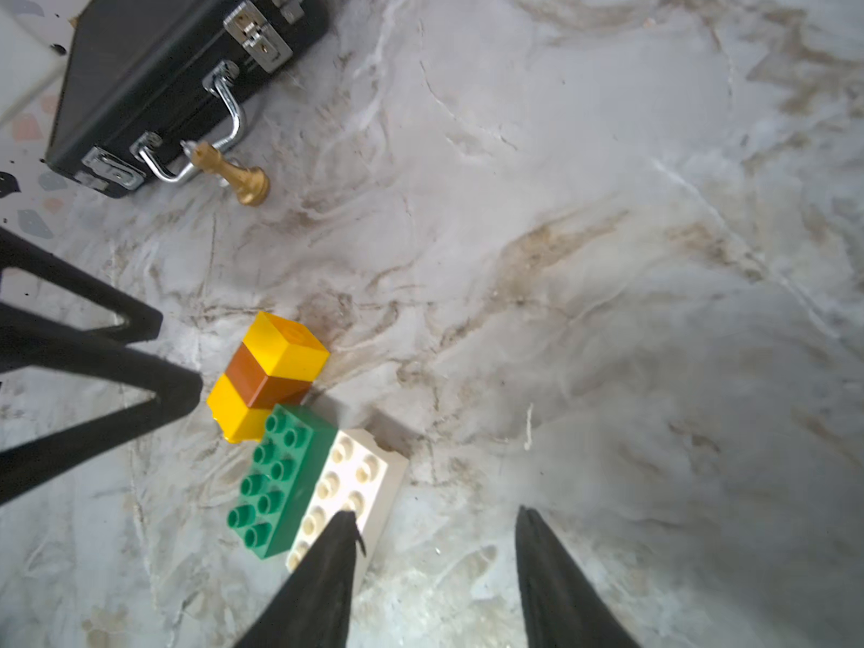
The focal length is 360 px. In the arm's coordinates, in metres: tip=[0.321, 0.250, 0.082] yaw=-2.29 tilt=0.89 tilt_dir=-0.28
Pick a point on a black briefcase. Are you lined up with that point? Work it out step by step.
Black briefcase: pixel (150, 73)
Going straight down, the gripper lands at: (511, 501)
Offset right in the image ~ -0.250 m
Offset up in the image ~ 0.277 m
Image right, in the arm's axes = (cos(yaw), sin(yaw)) = (cos(-2.29), sin(-2.29)) = (-0.659, -0.752)
Image up, in the arm's axes = (-sin(yaw), cos(yaw)) = (0.752, -0.659)
Move = offset right * image right + offset up * image up = -0.250 * (-0.659, -0.752) + 0.277 * (0.752, -0.659) = (0.373, 0.005) m
Goal = tip + move = (0.321, 0.250) + (0.373, 0.005) = (0.694, 0.255) m
Length of the move = sqrt(0.373**2 + 0.005**2) = 0.373 m
Lined up (within 0.02 m)? 0.373 >= 0.02, so no
